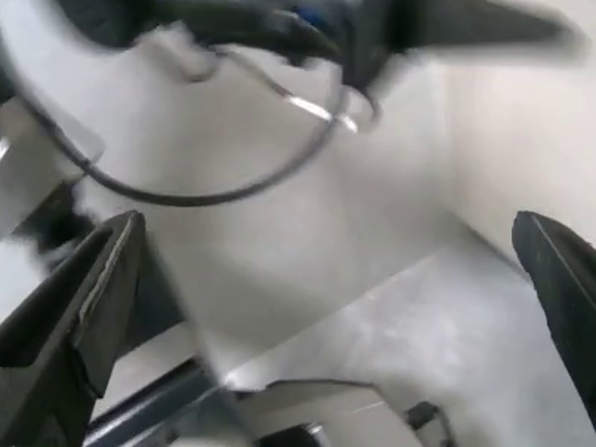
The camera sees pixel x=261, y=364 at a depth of 103.7 centimeters.
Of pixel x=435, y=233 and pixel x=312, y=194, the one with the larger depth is pixel x=435, y=233.
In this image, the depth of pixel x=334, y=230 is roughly 88.6 centimeters.
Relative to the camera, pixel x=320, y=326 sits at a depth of 103.4 centimeters.
